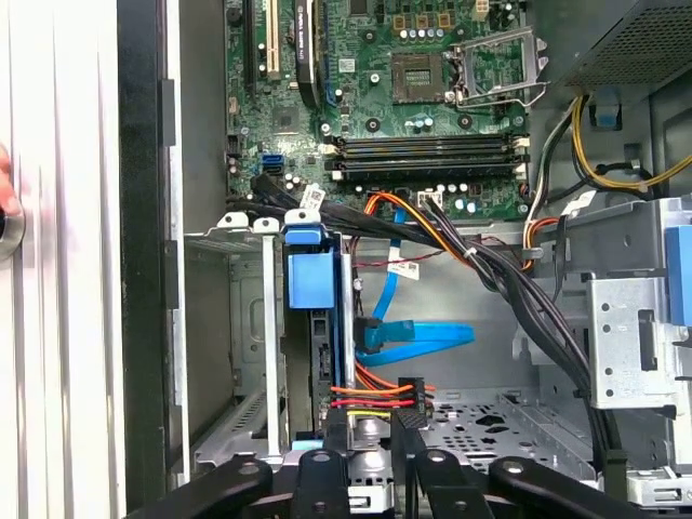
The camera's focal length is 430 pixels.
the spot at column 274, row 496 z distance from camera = 10.3 cm.
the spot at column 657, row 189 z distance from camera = 32.0 cm.
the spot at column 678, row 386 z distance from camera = 19.9 cm.
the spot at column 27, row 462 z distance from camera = 37.3 cm.
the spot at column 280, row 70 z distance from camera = 35.2 cm.
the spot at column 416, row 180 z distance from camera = 34.2 cm.
